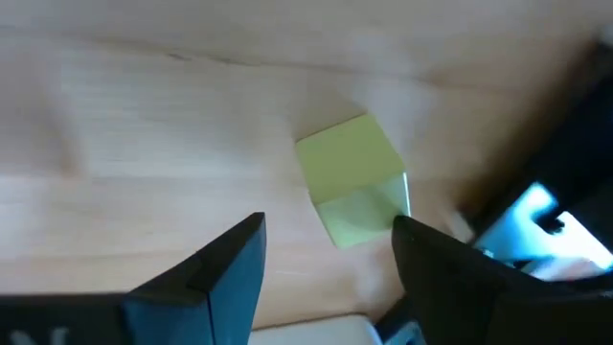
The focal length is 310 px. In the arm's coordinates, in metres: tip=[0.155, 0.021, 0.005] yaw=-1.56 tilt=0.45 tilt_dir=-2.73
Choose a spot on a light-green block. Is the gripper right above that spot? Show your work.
Light-green block: pixel (350, 159)
Going straight down, the gripper lands at: (338, 224)
Error right in the picture ≈ 0.004 m
Error up in the picture ≈ 0.023 m
Picture right, in the arm's axes = (cos(yaw), sin(yaw)) = (cos(-1.56), sin(-1.56)) = (0.011, -1.000)
Picture up, in the arm's axes = (-sin(yaw), cos(yaw)) = (1.000, 0.011)
Move = error right * picture right + error up * picture up = 0.004 * (0.011, -1.000) + 0.023 * (1.000, 0.011) = (0.023, -0.004) m
New position = tip + move = (0.155, 0.021) + (0.023, -0.004) = (0.178, 0.017) m
Length of the move = sqrt(0.023^2 + (-0.004)^2) = 0.023 m
Lined up (within 0.02 m)? 0.023 >= 0.02, so no
